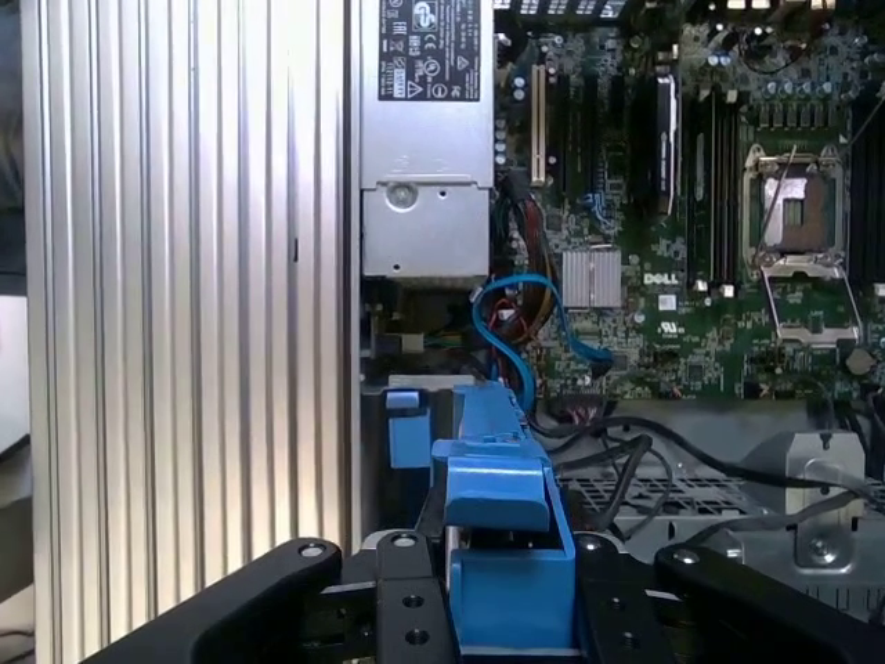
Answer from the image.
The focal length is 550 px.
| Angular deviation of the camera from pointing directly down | 1 deg |
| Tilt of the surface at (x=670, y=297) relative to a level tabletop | 3 deg |
